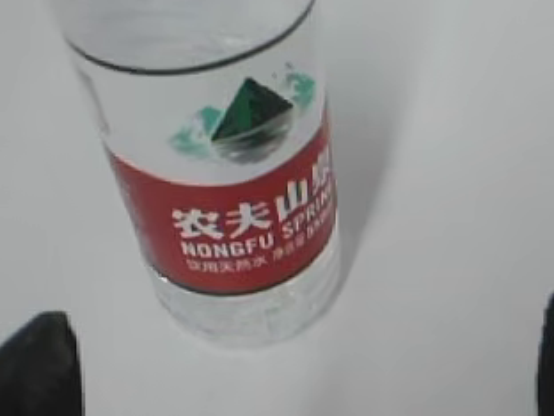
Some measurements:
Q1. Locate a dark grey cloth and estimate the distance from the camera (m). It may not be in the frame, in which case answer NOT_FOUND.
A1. NOT_FOUND

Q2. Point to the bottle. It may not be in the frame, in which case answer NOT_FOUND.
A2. 201,64

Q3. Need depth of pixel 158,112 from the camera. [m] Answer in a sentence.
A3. The depth at pixel 158,112 is 0.189 meters.

